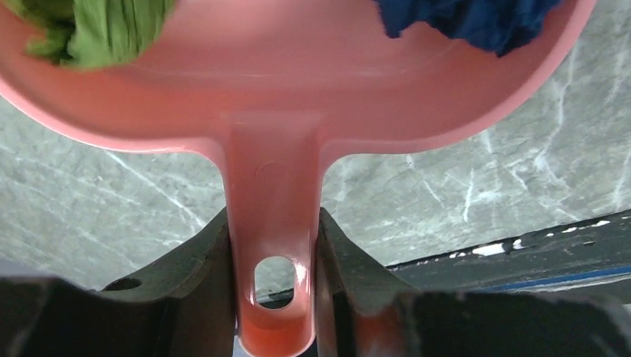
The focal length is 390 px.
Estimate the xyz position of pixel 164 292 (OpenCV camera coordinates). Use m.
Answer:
(-0.027, 0.020, 0.069)

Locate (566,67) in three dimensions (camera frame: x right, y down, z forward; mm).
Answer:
(91, -40, 144)

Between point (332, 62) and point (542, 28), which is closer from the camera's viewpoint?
point (542, 28)

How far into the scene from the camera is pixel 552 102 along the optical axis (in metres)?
0.158

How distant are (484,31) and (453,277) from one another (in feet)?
0.801

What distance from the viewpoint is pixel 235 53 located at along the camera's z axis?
11.8 cm

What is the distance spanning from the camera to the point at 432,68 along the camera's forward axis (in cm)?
11.6

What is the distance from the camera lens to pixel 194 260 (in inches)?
3.52

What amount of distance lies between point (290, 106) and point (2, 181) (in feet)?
0.936

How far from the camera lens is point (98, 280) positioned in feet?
1.495

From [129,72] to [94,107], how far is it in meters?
0.019

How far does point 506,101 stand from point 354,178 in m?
0.128

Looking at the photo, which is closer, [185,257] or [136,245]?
[185,257]

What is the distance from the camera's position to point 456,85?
10.8cm

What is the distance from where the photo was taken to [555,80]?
0.149 meters

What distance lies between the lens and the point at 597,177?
19.1cm

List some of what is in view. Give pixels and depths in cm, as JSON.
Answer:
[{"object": "table", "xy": [49, 192], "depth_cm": 28.2}, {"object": "green paper scrap", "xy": [109, 1], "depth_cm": 8.3}, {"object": "pink dustpan", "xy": [276, 82], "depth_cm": 11.8}]

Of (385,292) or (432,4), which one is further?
(432,4)
